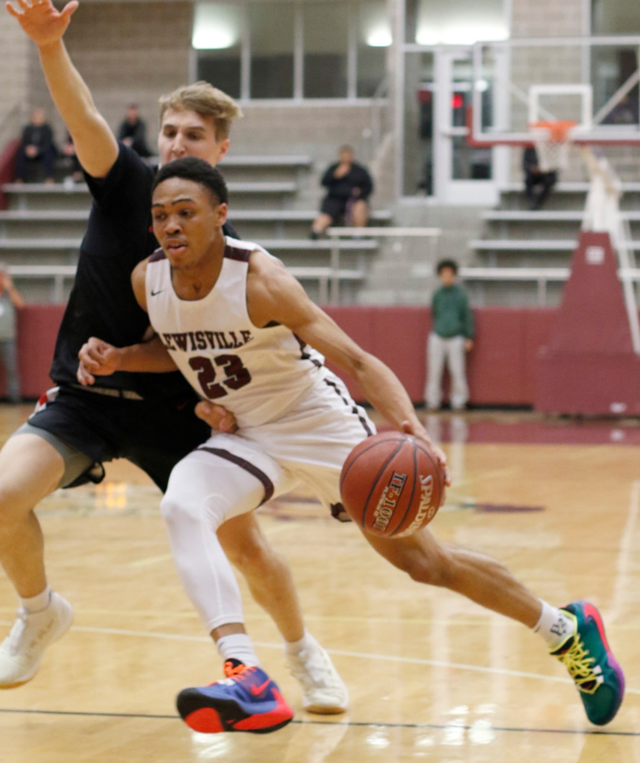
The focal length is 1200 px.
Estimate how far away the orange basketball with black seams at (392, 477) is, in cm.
335.9
